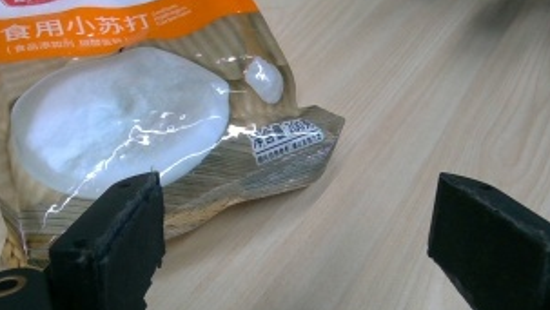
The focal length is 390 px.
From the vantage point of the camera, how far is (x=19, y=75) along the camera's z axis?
171 millimetres

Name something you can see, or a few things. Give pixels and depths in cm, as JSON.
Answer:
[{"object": "pouch", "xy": [122, 109], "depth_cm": 16.1}]

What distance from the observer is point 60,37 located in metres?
0.191

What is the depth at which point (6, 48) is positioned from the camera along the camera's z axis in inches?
7.06

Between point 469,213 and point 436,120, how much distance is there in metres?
0.141

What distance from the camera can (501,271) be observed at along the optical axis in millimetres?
77

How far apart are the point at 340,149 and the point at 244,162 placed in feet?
0.191

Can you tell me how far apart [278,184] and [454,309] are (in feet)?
0.275

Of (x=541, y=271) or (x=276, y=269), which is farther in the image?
(x=276, y=269)

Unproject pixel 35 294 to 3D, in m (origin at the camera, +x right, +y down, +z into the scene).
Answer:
(-0.037, 0.022, 0.059)

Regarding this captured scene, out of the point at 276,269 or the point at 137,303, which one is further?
the point at 276,269

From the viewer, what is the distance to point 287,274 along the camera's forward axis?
15.2 centimetres

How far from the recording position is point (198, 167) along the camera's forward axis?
0.500 feet

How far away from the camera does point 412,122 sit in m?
0.213

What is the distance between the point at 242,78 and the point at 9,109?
0.100 m

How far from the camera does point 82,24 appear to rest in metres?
0.200

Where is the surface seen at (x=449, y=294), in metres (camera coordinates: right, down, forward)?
(0.069, 0.055, 0.155)

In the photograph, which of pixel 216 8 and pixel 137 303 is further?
pixel 216 8
